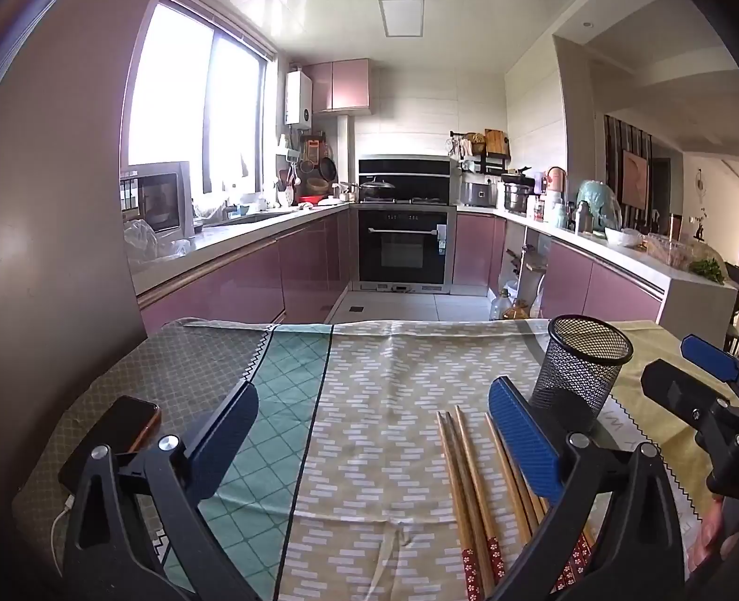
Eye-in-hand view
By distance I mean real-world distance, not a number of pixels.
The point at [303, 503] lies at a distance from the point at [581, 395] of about 236 mm.
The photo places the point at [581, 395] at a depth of 184 mm.
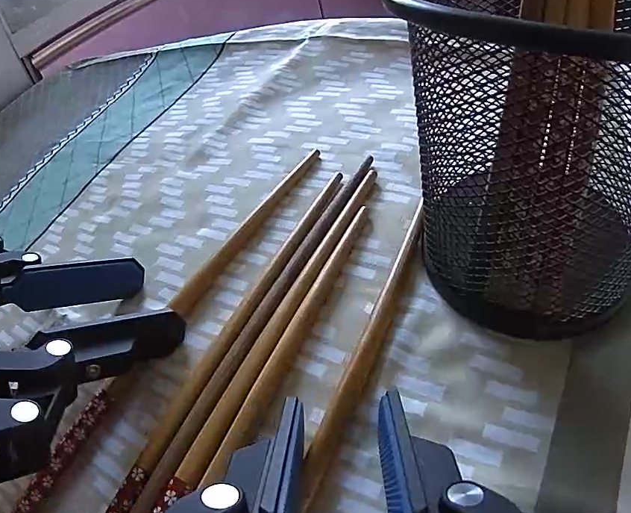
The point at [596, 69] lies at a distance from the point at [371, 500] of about 115 mm.
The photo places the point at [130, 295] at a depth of 182 mm.
